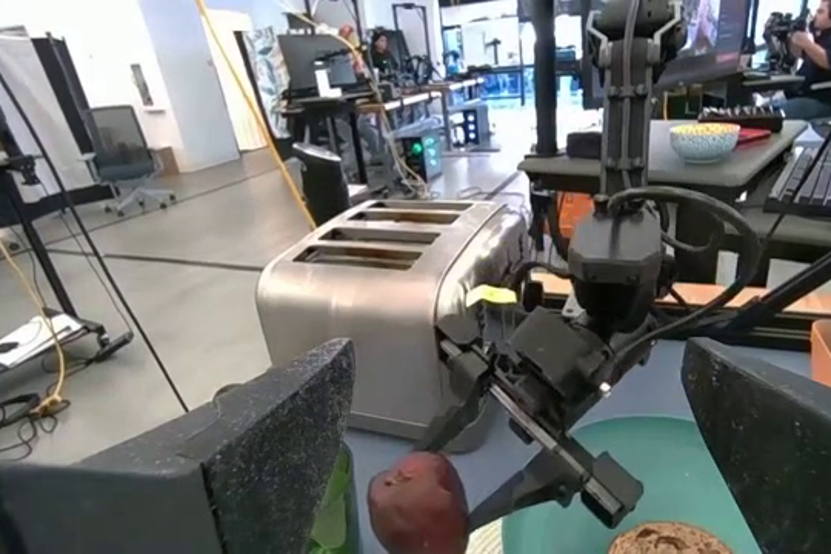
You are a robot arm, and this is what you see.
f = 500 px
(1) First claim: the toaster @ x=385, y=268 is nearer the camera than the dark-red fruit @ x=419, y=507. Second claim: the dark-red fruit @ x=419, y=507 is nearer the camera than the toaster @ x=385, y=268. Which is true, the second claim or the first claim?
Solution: The second claim
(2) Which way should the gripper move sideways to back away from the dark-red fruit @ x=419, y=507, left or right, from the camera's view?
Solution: Right
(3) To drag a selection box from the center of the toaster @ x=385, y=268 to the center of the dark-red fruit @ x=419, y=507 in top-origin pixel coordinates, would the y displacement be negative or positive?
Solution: Positive
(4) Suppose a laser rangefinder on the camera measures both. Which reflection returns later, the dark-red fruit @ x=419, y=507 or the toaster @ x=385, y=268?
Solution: The toaster
